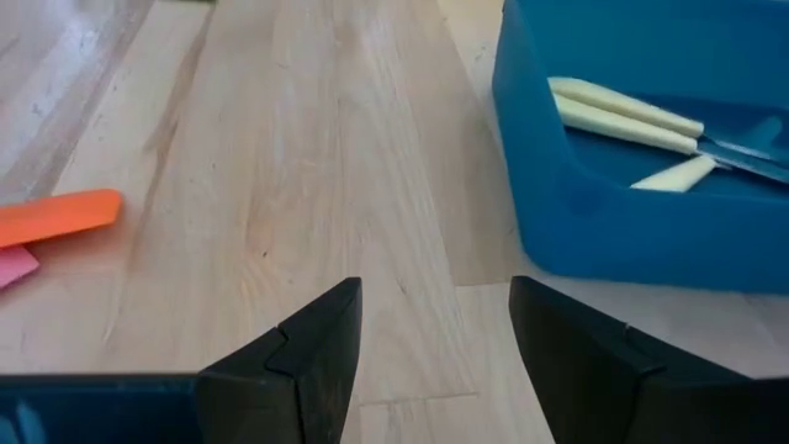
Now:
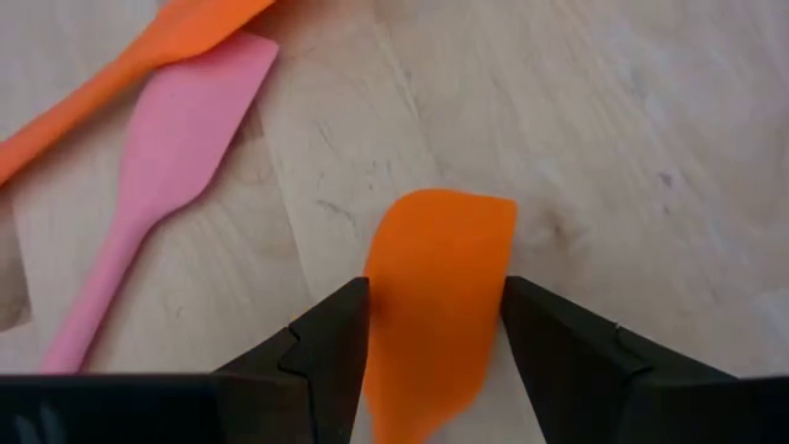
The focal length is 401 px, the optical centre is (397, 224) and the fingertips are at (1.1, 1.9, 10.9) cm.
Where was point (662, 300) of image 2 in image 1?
out of view
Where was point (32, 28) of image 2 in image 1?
out of view
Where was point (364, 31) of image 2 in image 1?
[110, 273]
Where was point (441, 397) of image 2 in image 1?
out of view
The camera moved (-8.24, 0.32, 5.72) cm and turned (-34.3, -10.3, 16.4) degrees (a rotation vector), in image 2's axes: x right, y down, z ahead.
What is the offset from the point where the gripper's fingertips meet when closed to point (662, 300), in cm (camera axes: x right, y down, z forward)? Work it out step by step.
In image 1: out of view, so can't triangulate
Estimated depth ~ 9.9 cm
Right of the camera = (x - centre x) * depth / focal length = (662 - 397) * 9.9 / 401 = 6.5 cm
Down from the camera = (y - centre y) * depth / focal length = (300 - 224) * 9.9 / 401 = 1.9 cm
Offset = (right, down, depth) - fingertips = (6.5, 1.9, 9.9) - (1.1, 1.9, 10.9) = (5.4, 0.0, -1.0) cm
Is that point where the fingertips would close? no
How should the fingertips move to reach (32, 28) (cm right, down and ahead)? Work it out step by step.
In image 1: out of view, so can't triangulate
Estimated depth ~ 13.4 cm
Right of the camera = (x - centre x) * depth / focal length = (32 - 397) * 13.4 / 401 = -12.2 cm
Down from the camera = (y - centre y) * depth / focal length = (28 - 224) * 13.4 / 401 = -6.5 cm
Offset = (right, down, depth) - fingertips = (-12.2, -6.5, 13.4) - (1.1, 1.9, 10.9) = (-13.3, -8.4, 2.5) cm
Is that point where the fingertips would close? no
